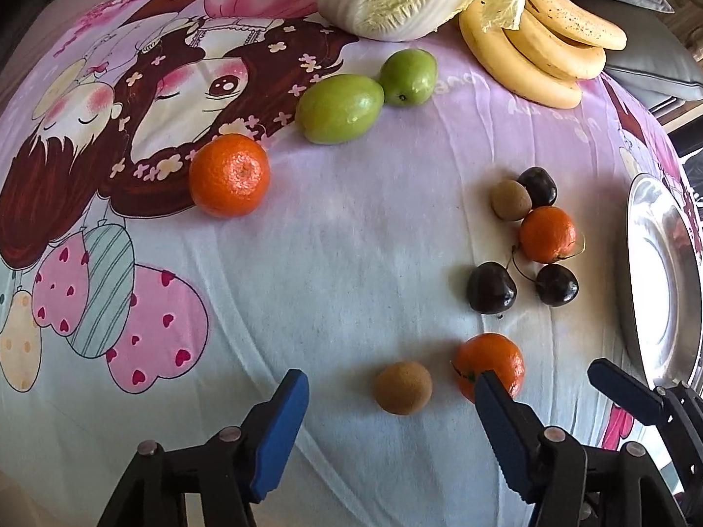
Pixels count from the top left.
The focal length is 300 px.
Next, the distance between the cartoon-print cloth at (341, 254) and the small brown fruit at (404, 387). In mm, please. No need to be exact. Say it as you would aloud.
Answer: seventy-one millimetres
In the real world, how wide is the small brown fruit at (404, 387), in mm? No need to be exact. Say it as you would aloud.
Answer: twenty-eight millimetres
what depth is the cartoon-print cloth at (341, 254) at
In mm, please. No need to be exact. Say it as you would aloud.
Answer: one hundred forty-eight millimetres
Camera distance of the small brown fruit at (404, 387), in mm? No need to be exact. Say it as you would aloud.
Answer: one hundred twenty-nine millimetres
